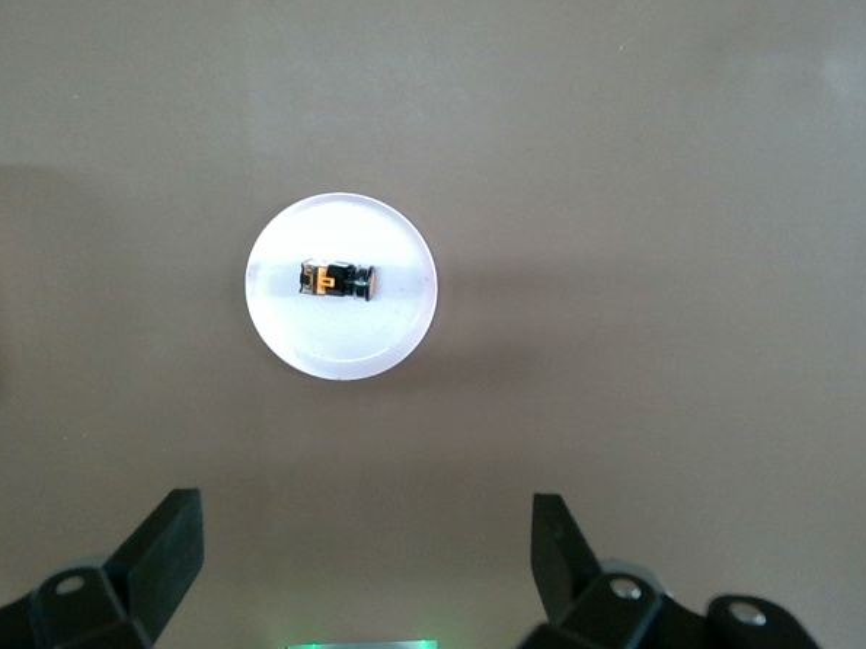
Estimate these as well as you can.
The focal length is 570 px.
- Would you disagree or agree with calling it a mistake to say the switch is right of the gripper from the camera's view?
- Agree.
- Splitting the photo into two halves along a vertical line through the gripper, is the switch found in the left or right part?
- Left.
